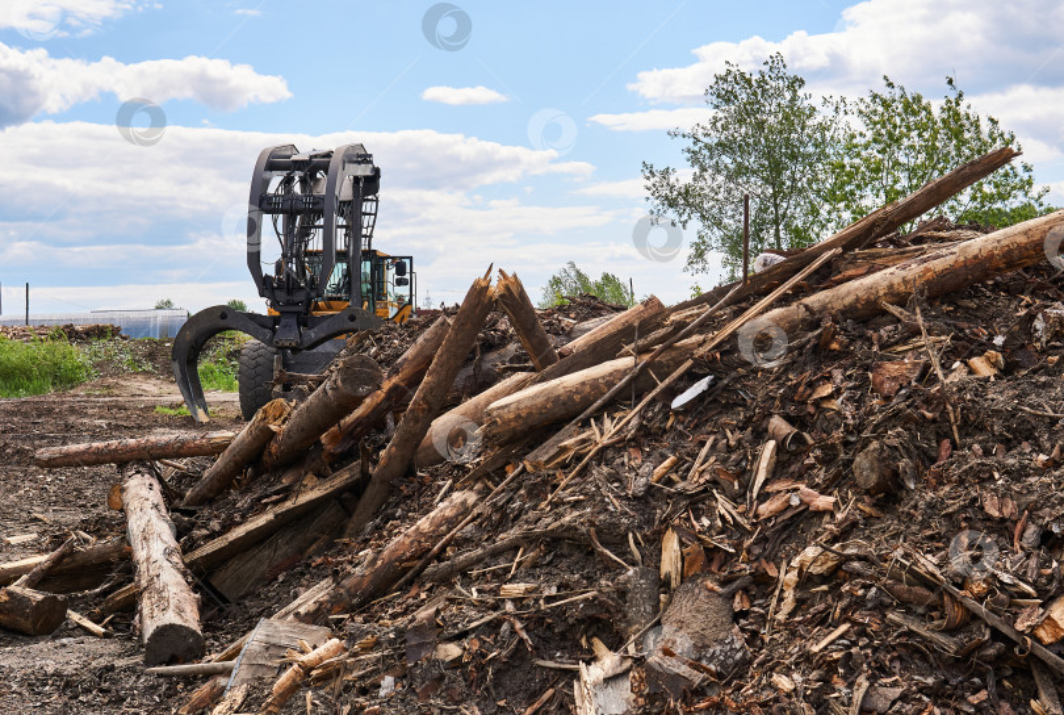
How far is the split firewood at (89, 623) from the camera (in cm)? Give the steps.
Edges: (66, 611), (109, 636)
Physical span ≈ 34.1 cm
Span in pixels = sqrt((109 - 66)^2 + (636 - 611)^2) = 50 px
Focal length ≈ 840 px
Depth = focal length * physical span / span in pixels = 840 * 34.1 / 50 = 572.9 cm
